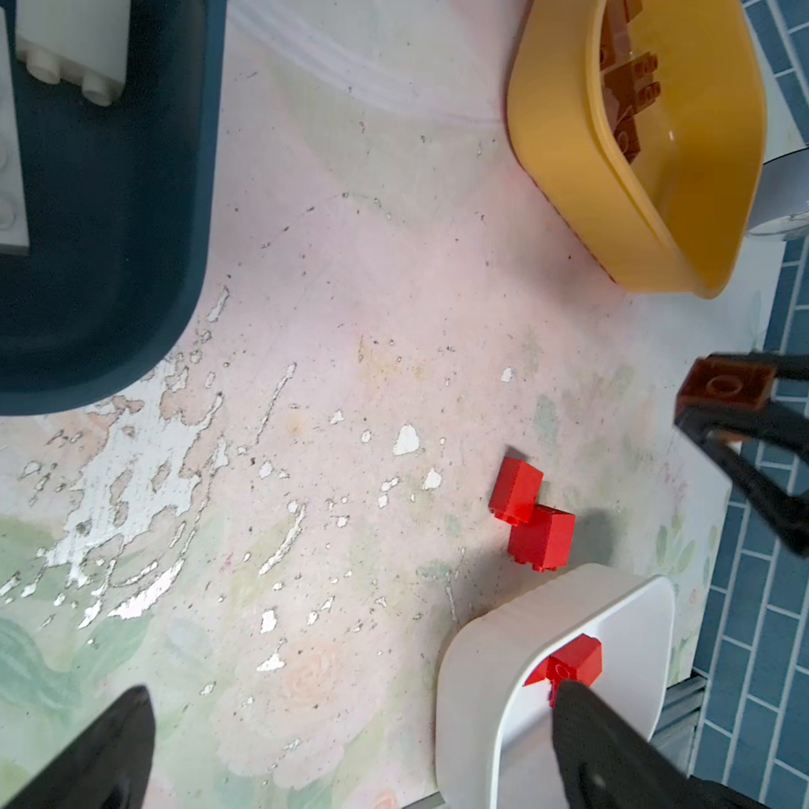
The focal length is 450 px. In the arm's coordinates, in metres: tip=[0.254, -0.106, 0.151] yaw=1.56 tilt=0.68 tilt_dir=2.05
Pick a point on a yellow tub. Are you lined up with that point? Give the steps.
Yellow tub: at (627, 197)
Going straight down, the gripper lands at: (178, 506)
Gap right in the image: about 0.252 m
Gap up in the image: about 0.150 m
Image right, in the arm's axes = (cos(yaw), sin(yaw)) = (cos(1.56), sin(1.56)) = (0.011, 1.000)
Image up, in the arm's axes = (-sin(yaw), cos(yaw)) = (-1.000, 0.011)
Move = gap right * image right + gap up * image up = 0.252 * (0.011, 1.000) + 0.150 * (-1.000, 0.011) = (-0.147, 0.254) m
Target = tip + move = (0.254, -0.106) + (-0.147, 0.254) = (0.107, 0.148) m
Length of the move = sqrt((-0.147)^2 + 0.254^2) = 0.293 m
Lined up (within 0.02 m)? 0.293 >= 0.02, so no
